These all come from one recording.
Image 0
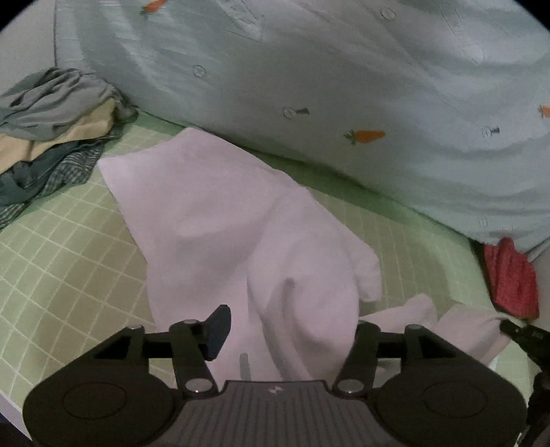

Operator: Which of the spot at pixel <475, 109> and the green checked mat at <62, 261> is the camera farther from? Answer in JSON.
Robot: {"answer": "spot at pixel <475, 109>"}
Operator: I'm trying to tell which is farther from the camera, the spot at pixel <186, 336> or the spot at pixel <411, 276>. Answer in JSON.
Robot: {"answer": "spot at pixel <411, 276>"}
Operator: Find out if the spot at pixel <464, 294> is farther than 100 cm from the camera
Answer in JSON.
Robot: {"answer": false}
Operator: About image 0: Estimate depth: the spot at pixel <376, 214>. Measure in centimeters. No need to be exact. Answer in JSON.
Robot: {"answer_cm": 53}
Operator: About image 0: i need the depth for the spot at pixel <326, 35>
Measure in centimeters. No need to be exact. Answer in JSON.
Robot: {"answer_cm": 29}
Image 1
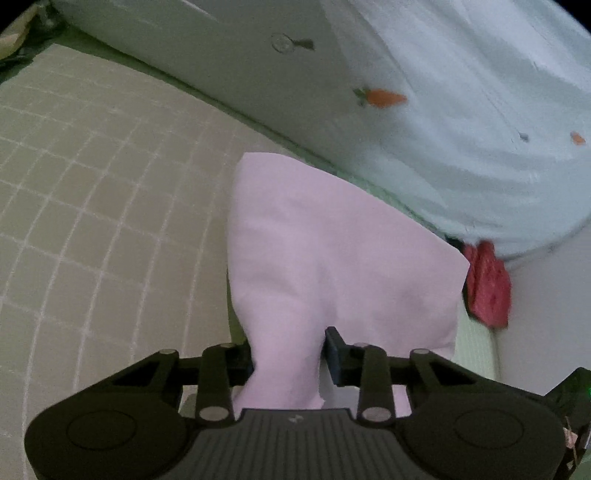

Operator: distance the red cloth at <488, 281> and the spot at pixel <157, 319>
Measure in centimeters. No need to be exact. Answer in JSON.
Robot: {"answer_cm": 74}
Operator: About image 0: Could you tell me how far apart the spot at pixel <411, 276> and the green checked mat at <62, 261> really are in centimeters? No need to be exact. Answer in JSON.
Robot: {"answer_cm": 57}
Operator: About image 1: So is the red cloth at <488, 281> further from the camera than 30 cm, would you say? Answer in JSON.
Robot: {"answer": true}
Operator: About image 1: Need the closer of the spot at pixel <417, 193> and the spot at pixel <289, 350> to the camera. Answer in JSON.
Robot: {"answer": "spot at pixel <289, 350>"}
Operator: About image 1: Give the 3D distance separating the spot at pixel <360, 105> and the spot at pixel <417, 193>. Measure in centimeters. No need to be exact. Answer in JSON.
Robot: {"answer_cm": 24}
